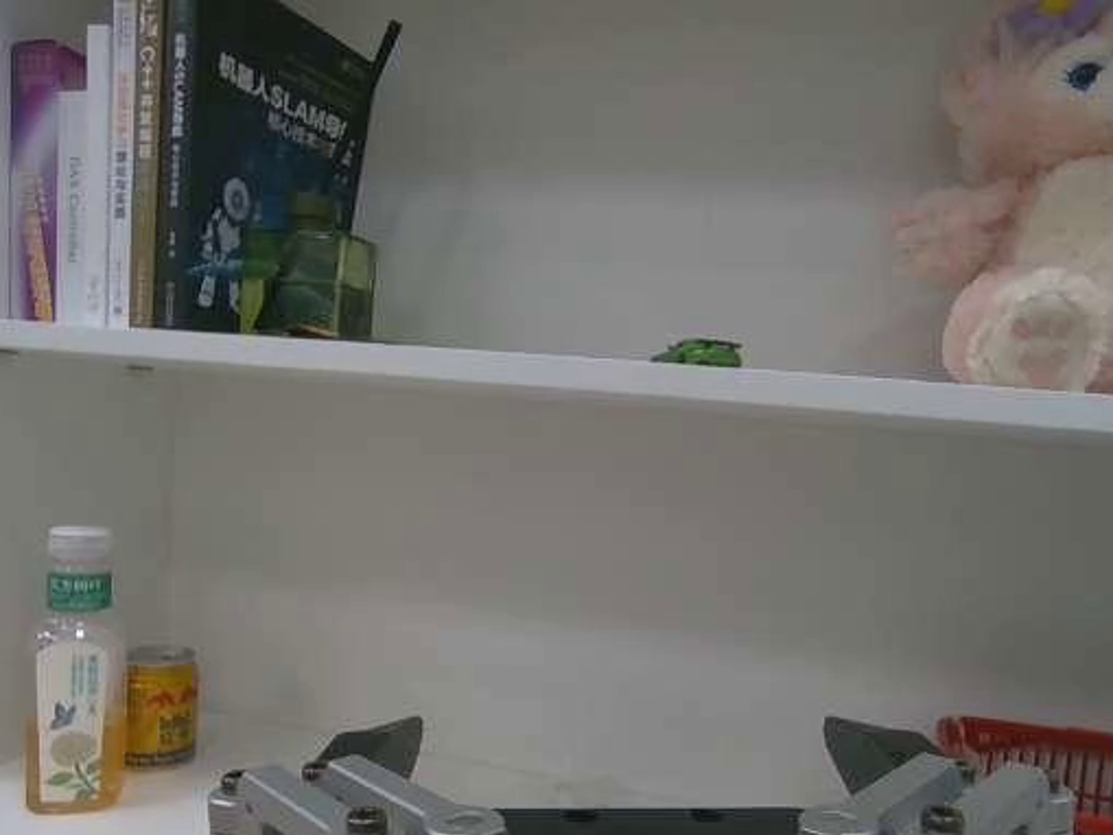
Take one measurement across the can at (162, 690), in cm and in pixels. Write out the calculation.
Actual span ≈ 9.7 cm
Opposite edges: (161, 766), (163, 646)
Apparent span = √((163 − 161)² + (766 − 646)²) = 120 px
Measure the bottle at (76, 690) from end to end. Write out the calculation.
Actual span ≈ 20.5 cm
Opposite edges: (76, 527), (76, 812)
Apparent span = 812 − 527 = 285 px
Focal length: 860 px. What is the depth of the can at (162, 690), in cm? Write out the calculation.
Distance from the camera = focal length × actual span ÷ apparent span = 860 × 9.7 ÷ 120 = 69.5 cm
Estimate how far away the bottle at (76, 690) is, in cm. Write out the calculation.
Distance from the camera = focal length × actual span ÷ apparent span = 860 × 20.5 ÷ 285 = 61.9 cm
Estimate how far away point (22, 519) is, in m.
0.675
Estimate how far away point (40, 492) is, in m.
0.688
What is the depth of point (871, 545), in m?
0.674
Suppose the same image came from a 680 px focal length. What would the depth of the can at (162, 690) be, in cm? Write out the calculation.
Distance from the camera = focal length × actual span ÷ apparent span = 680 × 9.7 ÷ 120 = 55.0 cm
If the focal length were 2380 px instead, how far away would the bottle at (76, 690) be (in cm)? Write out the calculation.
Distance from the camera = focal length × actual span ÷ apparent span = 2380 × 20.5 ÷ 285 = 171.2 cm
